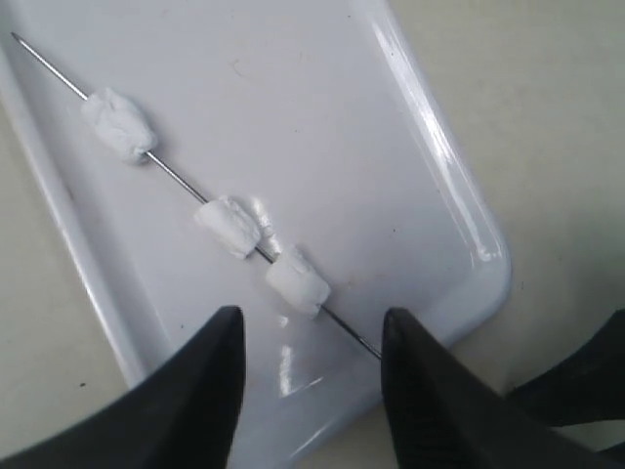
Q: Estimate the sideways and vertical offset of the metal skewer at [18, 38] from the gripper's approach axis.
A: 0.112 m left, then 0.069 m up
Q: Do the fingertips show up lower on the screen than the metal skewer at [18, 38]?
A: yes
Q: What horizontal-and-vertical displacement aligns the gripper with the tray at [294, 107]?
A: 0.010 m left, then 0.038 m up
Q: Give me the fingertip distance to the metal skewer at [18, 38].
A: approximately 0.161 m
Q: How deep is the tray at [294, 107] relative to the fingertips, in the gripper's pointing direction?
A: approximately 0.133 m
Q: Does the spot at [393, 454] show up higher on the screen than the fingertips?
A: no
